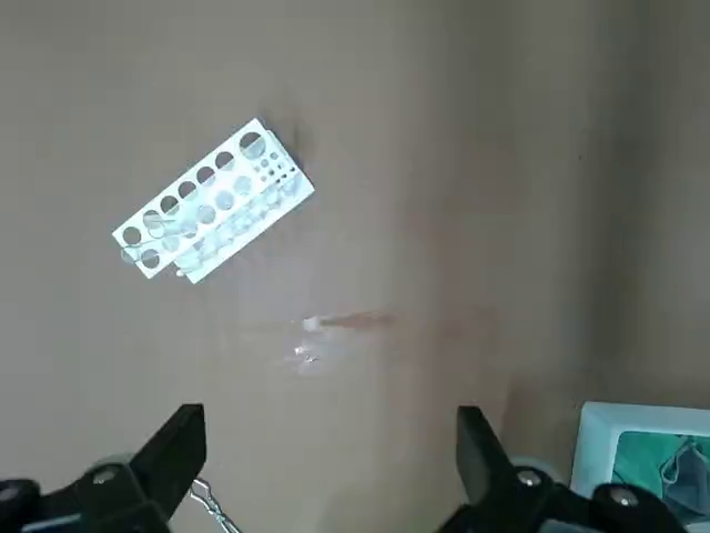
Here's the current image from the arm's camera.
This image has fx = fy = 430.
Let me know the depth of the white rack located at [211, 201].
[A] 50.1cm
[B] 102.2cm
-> A
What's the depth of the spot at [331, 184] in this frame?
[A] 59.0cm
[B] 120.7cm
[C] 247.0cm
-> A
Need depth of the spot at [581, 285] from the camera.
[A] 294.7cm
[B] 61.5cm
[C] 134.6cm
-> B
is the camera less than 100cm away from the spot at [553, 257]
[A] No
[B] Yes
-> B
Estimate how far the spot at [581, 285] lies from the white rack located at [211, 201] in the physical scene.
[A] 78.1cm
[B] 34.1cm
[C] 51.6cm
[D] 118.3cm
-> C
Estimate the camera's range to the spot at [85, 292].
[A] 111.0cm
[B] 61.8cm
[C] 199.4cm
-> B
